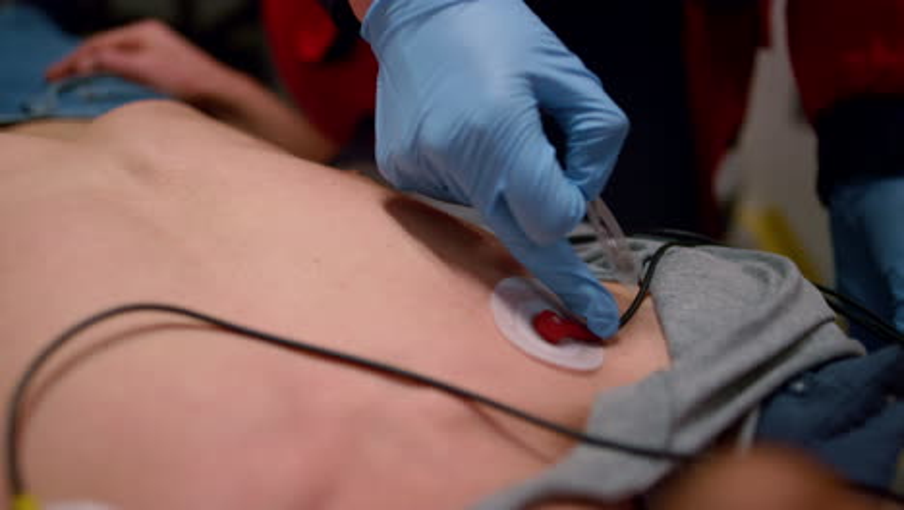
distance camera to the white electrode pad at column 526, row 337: 0.31 m
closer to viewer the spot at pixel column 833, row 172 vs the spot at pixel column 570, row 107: the spot at pixel column 570, row 107
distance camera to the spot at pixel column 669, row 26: 0.46 m
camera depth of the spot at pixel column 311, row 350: 0.29 m
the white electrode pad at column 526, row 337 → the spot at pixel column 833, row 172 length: 0.23 m
